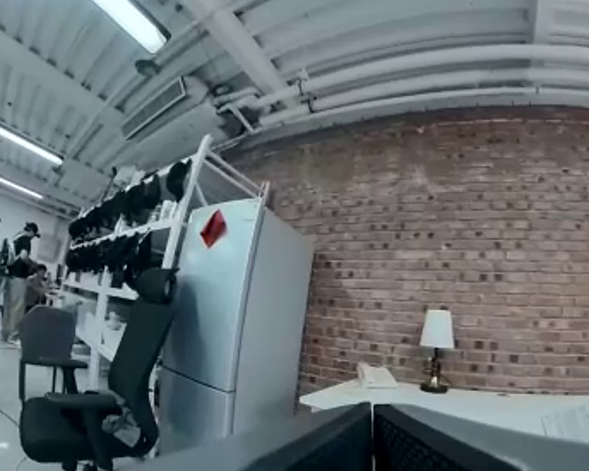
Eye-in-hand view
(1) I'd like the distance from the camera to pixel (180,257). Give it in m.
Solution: Its depth is about 1.384 metres.
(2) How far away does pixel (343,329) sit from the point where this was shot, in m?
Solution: That's 1.364 metres.
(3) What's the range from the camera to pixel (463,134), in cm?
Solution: Close to 139.5 centimetres.
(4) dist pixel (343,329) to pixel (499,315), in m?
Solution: roughly 0.839 metres
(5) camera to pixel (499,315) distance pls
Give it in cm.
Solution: I'd estimate 93.5 centimetres.
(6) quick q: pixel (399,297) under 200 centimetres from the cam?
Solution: Yep.
